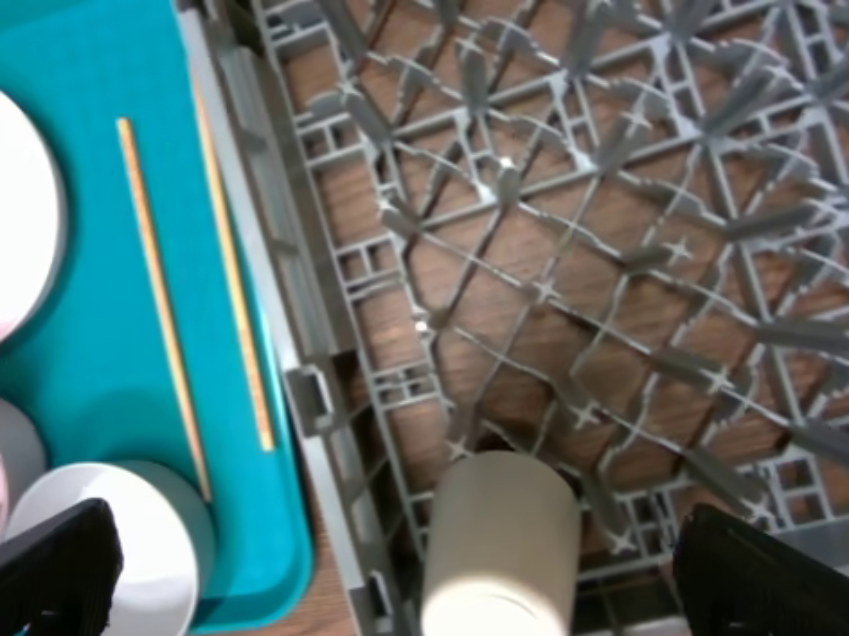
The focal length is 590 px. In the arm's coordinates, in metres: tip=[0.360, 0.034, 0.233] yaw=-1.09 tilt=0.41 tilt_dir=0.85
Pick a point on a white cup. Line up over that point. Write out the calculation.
White cup: at (499, 536)
Going straight down, the gripper lands at: (463, 362)
Offset right in the picture: about 0.020 m
Offset up in the picture: about -0.059 m
Picture right, in the arm's axes = (cos(yaw), sin(yaw)) = (cos(-1.09), sin(-1.09)) = (0.462, -0.887)
Picture up, in the arm's axes = (-sin(yaw), cos(yaw)) = (0.887, 0.462)
Move = offset right * picture right + offset up * picture up = 0.020 * (0.462, -0.887) + (-0.059) * (0.887, 0.462) = (-0.043, -0.045) m
Target = tip + move = (0.360, 0.034) + (-0.043, -0.045) = (0.317, -0.011) m
Length of the move = sqrt((-0.043)^2 + (-0.045)^2) = 0.062 m
Lined up before moving (within 0.02 m)? 0.062 >= 0.02, so no
